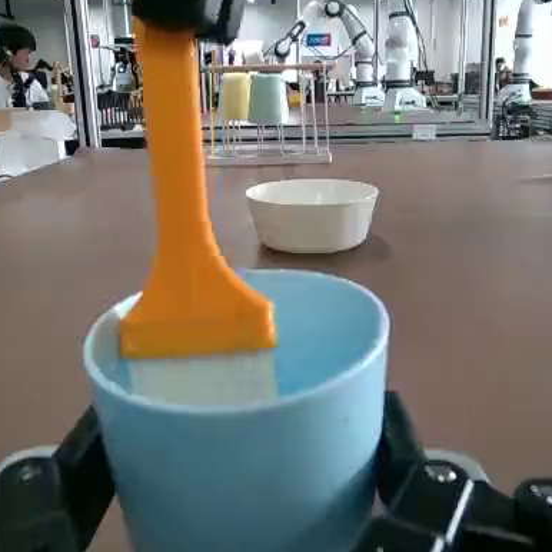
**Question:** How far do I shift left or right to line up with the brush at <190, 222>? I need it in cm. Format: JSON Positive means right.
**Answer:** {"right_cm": -1.1}

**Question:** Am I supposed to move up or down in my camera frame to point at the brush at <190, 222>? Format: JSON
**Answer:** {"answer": "up"}

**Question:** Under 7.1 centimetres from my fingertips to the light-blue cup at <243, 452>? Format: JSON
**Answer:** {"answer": true}

